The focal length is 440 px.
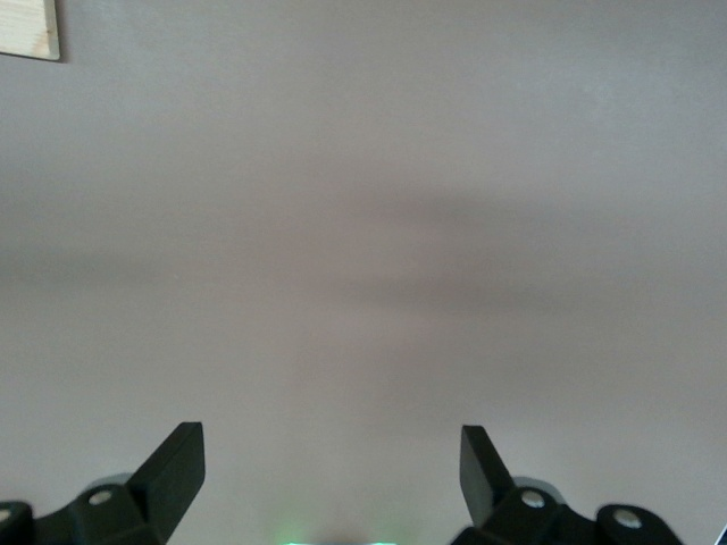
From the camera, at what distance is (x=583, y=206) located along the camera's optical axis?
509 millimetres

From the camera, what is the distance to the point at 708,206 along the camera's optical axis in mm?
527

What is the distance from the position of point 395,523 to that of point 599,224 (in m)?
0.514

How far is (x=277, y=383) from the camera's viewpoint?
1.804ft

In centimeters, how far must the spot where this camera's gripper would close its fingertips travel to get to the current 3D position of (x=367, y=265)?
35.1

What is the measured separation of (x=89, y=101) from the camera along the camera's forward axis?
41.8 centimetres

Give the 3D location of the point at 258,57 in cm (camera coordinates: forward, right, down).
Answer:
(42.0, -10.4, -20.9)

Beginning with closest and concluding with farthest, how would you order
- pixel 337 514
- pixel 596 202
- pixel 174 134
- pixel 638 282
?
1. pixel 174 134
2. pixel 596 202
3. pixel 638 282
4. pixel 337 514

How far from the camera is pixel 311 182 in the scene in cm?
46.7

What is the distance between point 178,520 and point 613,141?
1.757ft

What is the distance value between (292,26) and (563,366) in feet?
1.711

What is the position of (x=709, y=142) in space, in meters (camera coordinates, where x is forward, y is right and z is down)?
(0.499, 0.393, -0.151)

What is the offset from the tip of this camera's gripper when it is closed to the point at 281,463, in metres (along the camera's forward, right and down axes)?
(0.432, -0.105, 0.198)

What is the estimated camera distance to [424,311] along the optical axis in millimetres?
537

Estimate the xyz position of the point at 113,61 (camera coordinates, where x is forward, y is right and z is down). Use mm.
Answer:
(408, -238, -200)

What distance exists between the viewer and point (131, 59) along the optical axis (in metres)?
0.409

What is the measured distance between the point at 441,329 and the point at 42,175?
0.464 meters

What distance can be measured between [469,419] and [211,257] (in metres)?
0.400

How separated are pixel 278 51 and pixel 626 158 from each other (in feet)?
1.297

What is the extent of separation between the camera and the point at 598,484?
675mm

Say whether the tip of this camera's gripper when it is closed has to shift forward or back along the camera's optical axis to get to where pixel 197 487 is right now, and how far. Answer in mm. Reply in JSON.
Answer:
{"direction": "back", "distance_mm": 19}

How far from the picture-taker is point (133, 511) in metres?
0.107

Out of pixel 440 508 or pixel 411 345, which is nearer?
pixel 411 345

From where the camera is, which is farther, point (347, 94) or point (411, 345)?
point (411, 345)

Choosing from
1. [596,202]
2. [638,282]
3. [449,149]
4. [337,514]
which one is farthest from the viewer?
[337,514]

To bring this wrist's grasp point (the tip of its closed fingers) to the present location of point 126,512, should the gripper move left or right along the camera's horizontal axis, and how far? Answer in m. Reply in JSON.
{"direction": "left", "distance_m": 0.047}
